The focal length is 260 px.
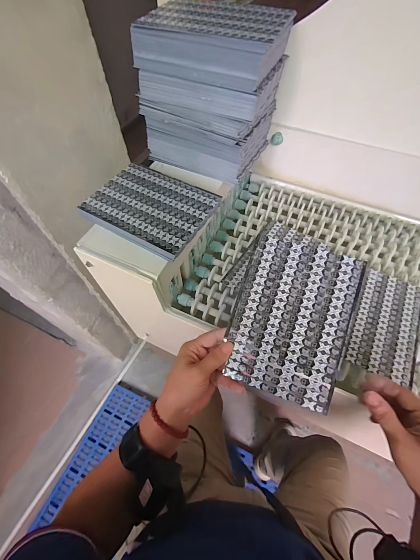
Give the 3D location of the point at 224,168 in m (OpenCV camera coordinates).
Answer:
(0.026, -0.200, 0.464)

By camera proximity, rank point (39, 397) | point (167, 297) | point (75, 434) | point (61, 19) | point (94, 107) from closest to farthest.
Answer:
point (167, 297)
point (61, 19)
point (94, 107)
point (75, 434)
point (39, 397)

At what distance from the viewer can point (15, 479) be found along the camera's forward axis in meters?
1.071

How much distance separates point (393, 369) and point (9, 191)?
76.6cm

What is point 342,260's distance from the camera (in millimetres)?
333

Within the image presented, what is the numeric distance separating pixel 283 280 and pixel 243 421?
1064mm

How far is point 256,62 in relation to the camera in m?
0.331

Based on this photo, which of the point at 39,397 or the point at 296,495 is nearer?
the point at 296,495

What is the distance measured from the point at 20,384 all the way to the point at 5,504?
535 millimetres

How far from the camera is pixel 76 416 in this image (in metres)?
1.196

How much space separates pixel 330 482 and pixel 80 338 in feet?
4.118

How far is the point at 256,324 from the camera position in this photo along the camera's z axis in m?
0.338

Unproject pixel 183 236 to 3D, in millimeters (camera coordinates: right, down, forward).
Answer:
(-40, -65, 390)

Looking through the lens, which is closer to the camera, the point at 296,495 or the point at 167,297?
the point at 167,297

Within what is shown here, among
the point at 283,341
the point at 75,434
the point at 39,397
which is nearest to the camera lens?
the point at 283,341

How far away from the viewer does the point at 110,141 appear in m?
0.708

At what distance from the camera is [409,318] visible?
435 mm

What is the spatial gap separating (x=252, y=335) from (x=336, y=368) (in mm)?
106

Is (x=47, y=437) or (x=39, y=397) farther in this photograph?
(x=39, y=397)

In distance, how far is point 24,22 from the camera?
43.7 cm

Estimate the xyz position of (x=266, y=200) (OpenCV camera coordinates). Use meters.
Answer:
(0.134, -0.189, 0.611)

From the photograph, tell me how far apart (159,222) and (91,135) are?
16.42 inches

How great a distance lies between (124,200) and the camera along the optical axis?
435 mm
